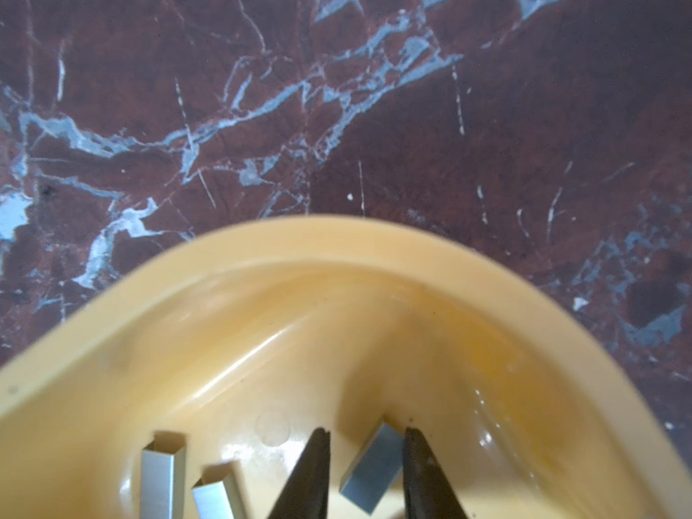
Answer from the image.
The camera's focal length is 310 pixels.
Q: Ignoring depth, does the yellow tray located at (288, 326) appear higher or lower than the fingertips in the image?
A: The yellow tray located at (288, 326) is higher in the image.
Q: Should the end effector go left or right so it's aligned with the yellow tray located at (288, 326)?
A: To center on the yellow tray located at (288, 326), the arm must translate left.
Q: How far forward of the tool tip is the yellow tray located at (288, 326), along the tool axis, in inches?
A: Along where the gripper points, the separation between its tips and the yellow tray located at (288, 326) is 0.9 in.
